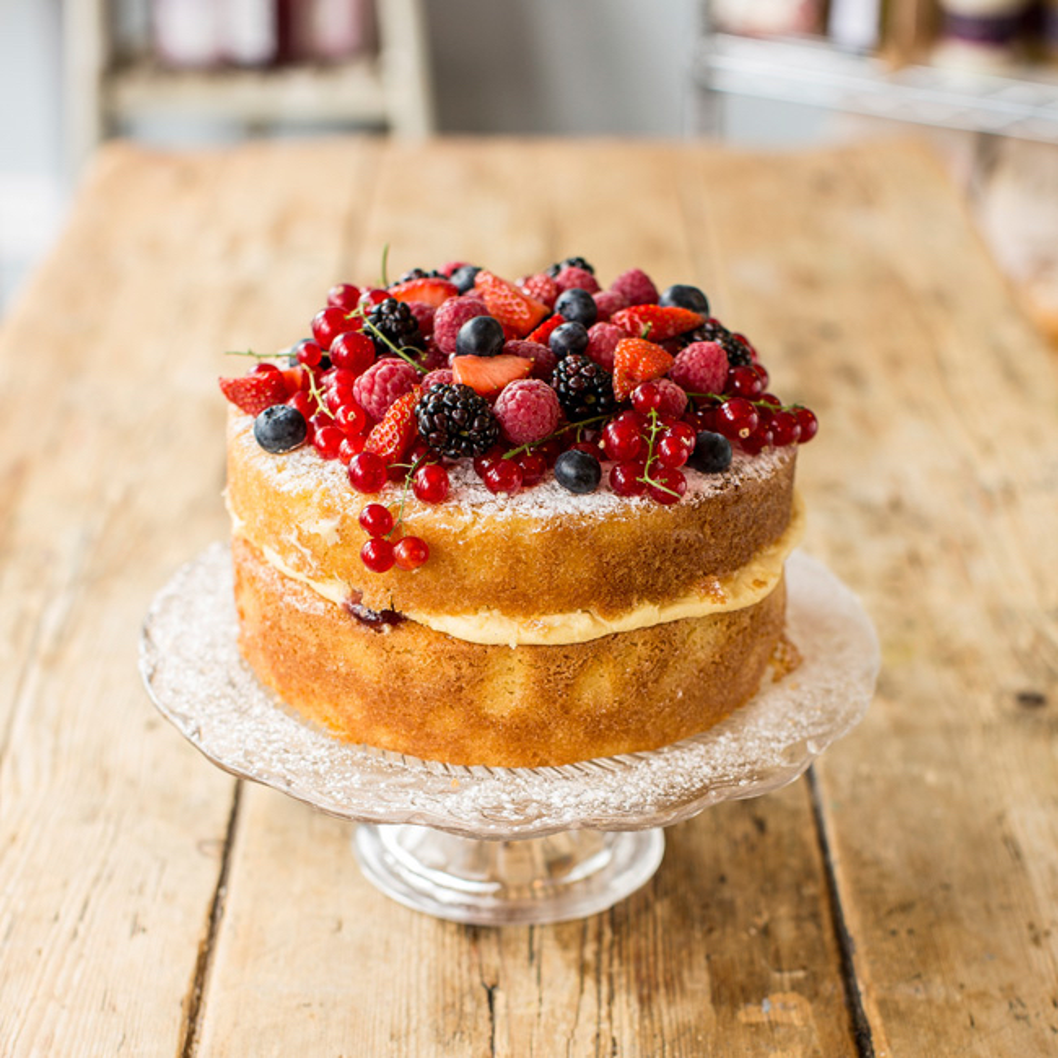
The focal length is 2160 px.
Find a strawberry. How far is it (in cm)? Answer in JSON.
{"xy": [656, 321], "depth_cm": 77.0}
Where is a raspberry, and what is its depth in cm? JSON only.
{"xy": [528, 410], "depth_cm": 71.3}
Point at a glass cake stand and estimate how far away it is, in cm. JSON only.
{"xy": [505, 811], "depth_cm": 72.1}
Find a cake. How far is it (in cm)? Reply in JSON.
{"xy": [515, 518], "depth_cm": 71.6}
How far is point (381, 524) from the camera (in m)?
0.713
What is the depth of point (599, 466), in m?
0.726
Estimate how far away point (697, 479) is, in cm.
73.8
